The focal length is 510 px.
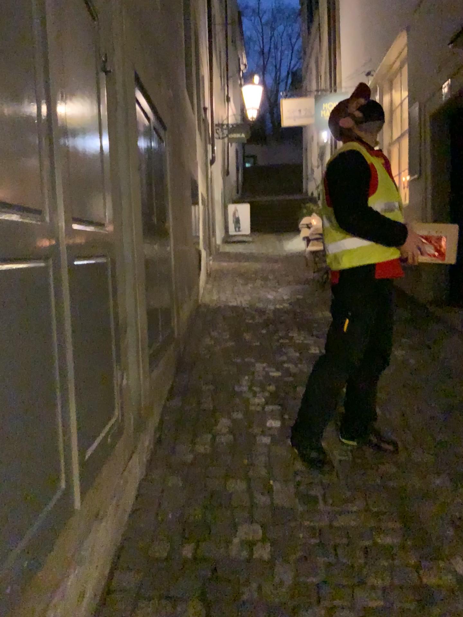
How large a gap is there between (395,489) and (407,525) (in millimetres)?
247

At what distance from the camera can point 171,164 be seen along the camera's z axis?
12.8ft

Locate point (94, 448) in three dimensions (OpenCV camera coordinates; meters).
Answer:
(-0.43, 0.46, 1.61)

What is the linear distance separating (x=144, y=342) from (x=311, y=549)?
121cm

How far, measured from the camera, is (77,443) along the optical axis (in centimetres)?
148

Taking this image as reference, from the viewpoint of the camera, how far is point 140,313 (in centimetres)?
239

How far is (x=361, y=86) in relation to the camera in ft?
8.16

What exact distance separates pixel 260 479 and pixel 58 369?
4.21 ft

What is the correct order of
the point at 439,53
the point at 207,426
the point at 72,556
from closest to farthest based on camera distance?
the point at 72,556, the point at 207,426, the point at 439,53

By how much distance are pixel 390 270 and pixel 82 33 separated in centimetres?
159

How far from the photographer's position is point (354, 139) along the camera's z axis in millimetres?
2373

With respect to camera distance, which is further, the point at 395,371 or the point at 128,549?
the point at 395,371

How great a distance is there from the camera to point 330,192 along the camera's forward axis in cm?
223

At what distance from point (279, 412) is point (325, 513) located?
1.01 meters

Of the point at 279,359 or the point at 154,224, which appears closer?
the point at 154,224

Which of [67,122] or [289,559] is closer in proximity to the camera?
[67,122]

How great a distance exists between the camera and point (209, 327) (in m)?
4.76

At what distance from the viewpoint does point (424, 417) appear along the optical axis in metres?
2.94

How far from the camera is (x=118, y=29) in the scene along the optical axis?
2227 mm

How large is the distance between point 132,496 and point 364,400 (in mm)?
1283

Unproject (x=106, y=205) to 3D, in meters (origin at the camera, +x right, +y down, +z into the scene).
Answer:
(-0.44, -0.34, 1.82)

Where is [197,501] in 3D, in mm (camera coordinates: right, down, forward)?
(-135, 823, 2121)

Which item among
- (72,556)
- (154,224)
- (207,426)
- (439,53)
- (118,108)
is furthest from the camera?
(439,53)
